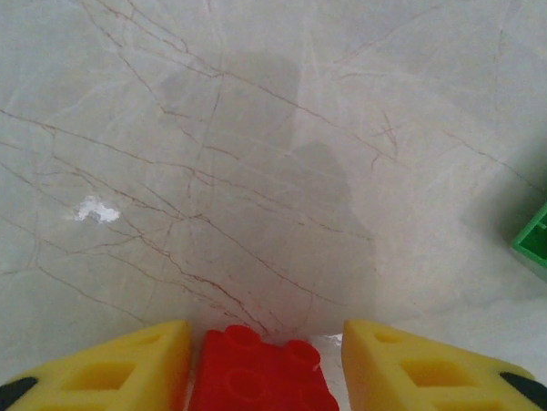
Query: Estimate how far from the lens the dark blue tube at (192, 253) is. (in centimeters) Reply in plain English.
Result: I can't see the dark blue tube here.
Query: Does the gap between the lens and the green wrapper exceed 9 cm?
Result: I don't see any green wrapper in this image.
Query: Point to the counter, then give the depth in centimeters.
Result: (249, 165), 8.4 cm
Query: Depth reading at the red brick? (in centimeters) Reply in plain English.
Result: That's 7.1 cm.
